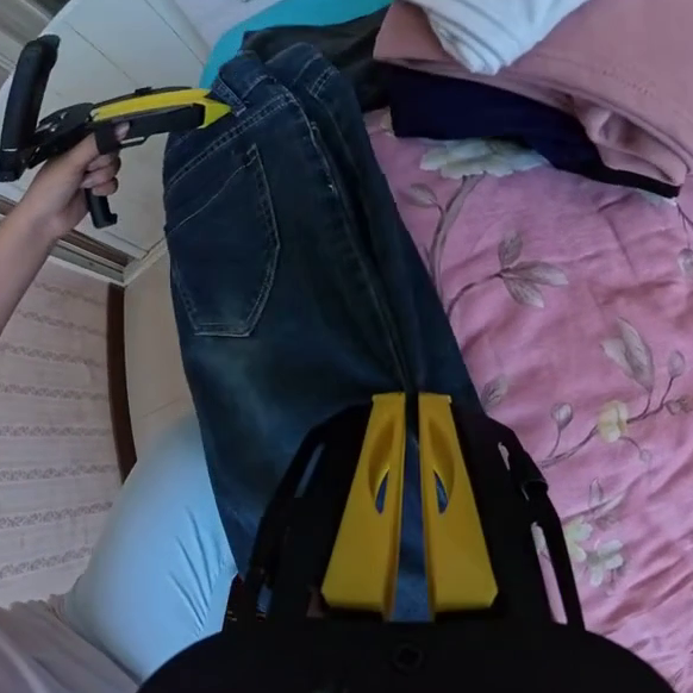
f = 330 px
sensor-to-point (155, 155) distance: 102 cm
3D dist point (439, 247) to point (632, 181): 19 cm
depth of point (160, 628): 29 cm
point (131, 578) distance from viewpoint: 30 cm
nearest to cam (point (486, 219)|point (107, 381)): point (486, 219)
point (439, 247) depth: 27 cm
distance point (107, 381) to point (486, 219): 162 cm
